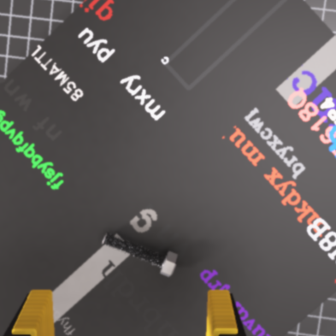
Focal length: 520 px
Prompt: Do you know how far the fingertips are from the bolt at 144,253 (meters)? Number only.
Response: 0.051

